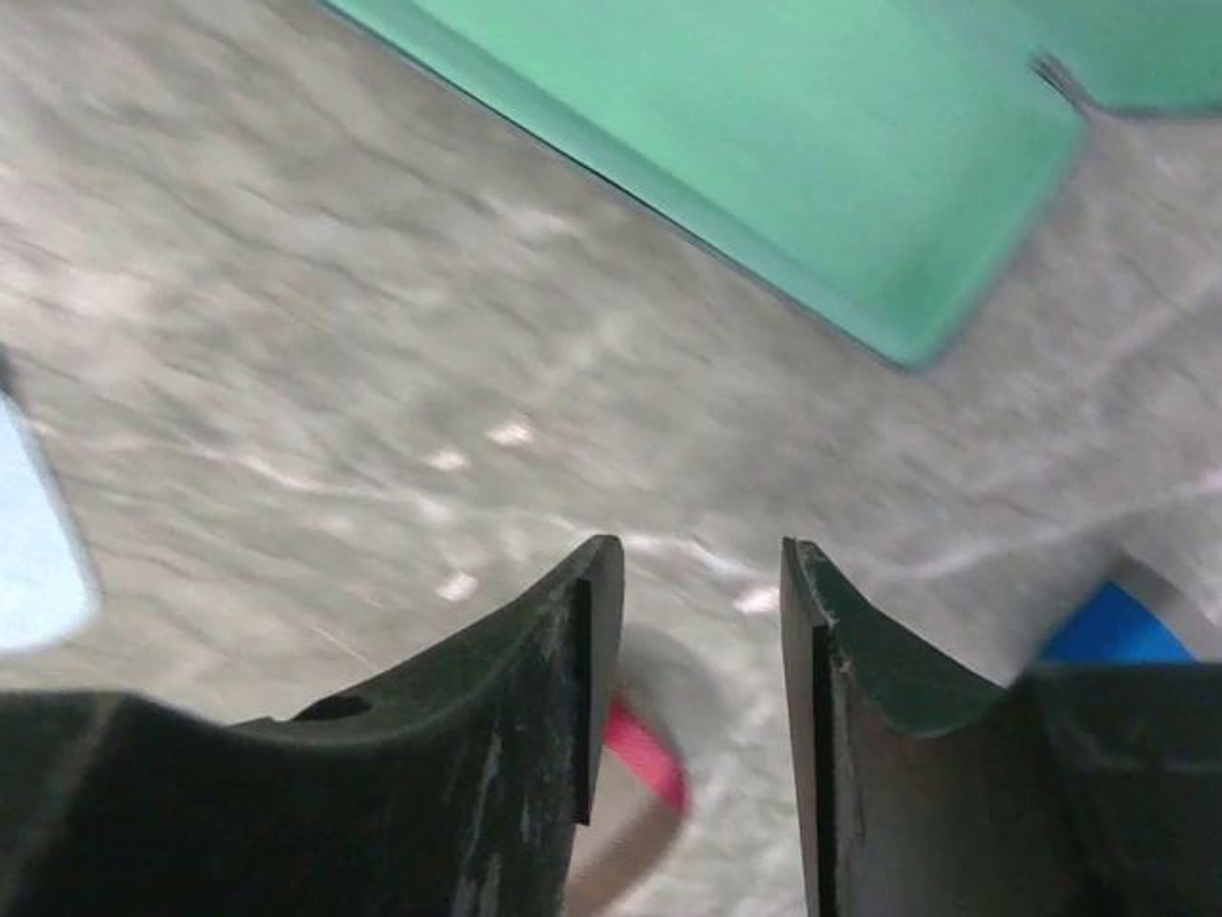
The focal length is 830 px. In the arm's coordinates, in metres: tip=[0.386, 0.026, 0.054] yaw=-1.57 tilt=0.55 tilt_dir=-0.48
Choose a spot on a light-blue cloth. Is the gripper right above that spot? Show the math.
Light-blue cloth: at (0, 583)
Spot straight below the gripper: (652, 460)
Gap right in the image ~ -0.132 m
Gap up in the image ~ -0.011 m
Image right, in the arm's axes = (cos(yaw), sin(yaw)) = (cos(-1.57), sin(-1.57)) = (0.001, -1.000)
Image up, in the arm's axes = (-sin(yaw), cos(yaw)) = (1.000, 0.001)
Move = gap right * image right + gap up * image up = -0.132 * (0.001, -1.000) + (-0.011) * (1.000, 0.001) = (-0.011, 0.132) m
Goal = tip + move = (0.386, 0.026) + (-0.011, 0.132) = (0.375, 0.158) m
Distance to move = sqrt((-0.011)**2 + 0.132**2) = 0.132 m
Lined up (within 0.02 m)? 0.132 >= 0.02, so no
